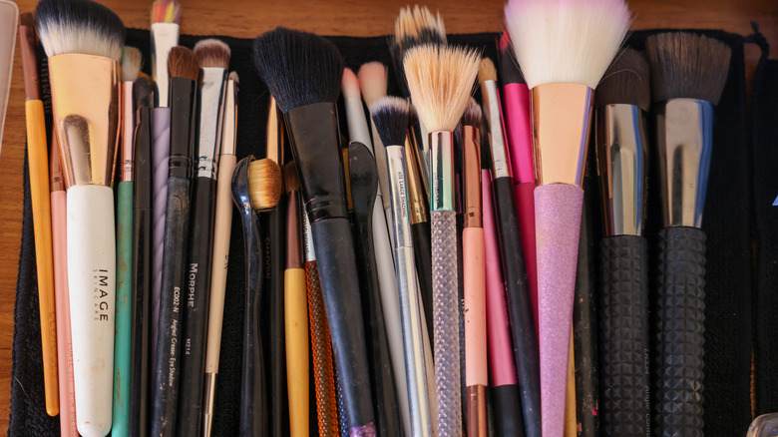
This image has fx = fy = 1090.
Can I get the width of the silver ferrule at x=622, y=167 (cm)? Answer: Close to 1.9cm.
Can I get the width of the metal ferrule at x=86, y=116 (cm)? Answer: Close to 2.5cm.
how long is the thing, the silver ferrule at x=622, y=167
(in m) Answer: 0.051m or so.
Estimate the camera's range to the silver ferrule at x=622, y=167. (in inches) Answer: 16.7in.
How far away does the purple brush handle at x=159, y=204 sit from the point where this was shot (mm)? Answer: Its depth is about 418mm.
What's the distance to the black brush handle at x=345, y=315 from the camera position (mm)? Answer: That's 395mm.
